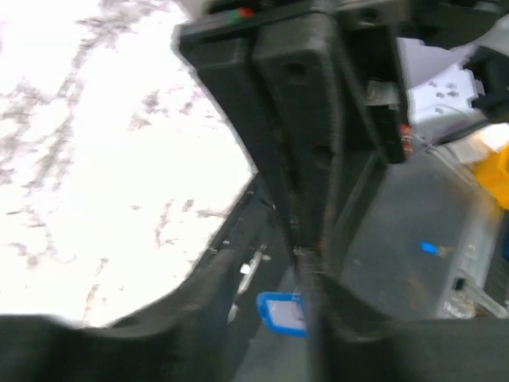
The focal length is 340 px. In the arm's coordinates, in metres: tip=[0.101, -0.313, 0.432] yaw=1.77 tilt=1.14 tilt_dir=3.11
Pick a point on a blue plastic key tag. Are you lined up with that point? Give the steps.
Blue plastic key tag: pixel (279, 309)
Spot straight below the gripper: (153, 280)
Offset right in the image ≈ 0.015 m
Offset up in the image ≈ -0.023 m
Image right, in the arm's axes = (cos(yaw), sin(yaw)) = (cos(1.77), sin(1.77)) = (-0.198, 0.980)
Image up, in the arm's axes = (-sin(yaw), cos(yaw)) = (-0.980, -0.198)
Move = offset right * image right + offset up * image up = 0.015 * (-0.198, 0.980) + (-0.023) * (-0.980, -0.198) = (0.020, 0.019) m
New position = tip + move = (0.101, -0.313) + (0.020, 0.019) = (0.121, -0.294) m
Distance to move = sqrt(0.020^2 + 0.019^2) = 0.028 m
Lined up (within 0.02 m)? 0.028 >= 0.02, so no
